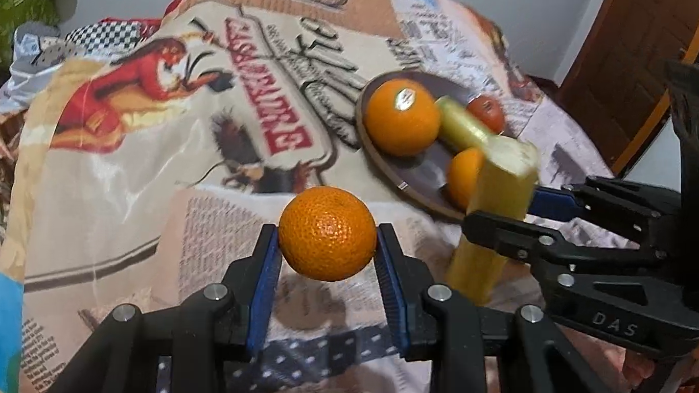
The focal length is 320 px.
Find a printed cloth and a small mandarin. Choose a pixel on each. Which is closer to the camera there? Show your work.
Printed cloth: pixel (149, 155), depth ~ 21.7 cm
Small mandarin: pixel (327, 232), depth ~ 10.0 cm
Comparison: 10.0 < 21.7
Closer to the camera: small mandarin
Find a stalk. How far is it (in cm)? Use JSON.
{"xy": [501, 186], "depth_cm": 13.3}
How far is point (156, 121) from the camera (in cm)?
22.9
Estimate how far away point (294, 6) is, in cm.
45.7
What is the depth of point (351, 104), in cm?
31.2
